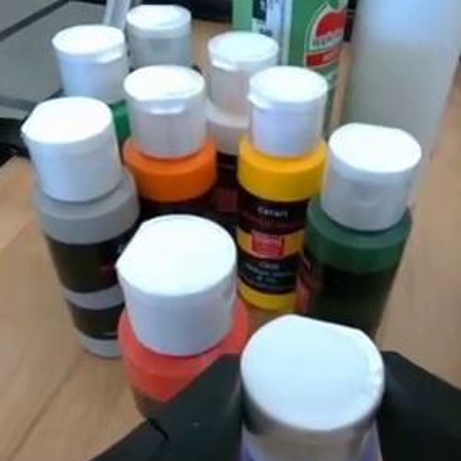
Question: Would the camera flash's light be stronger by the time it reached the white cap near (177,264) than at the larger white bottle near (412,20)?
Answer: yes

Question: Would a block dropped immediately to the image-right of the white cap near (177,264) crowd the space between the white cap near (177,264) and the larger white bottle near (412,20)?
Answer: yes

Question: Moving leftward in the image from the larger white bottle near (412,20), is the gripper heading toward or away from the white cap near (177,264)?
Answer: toward

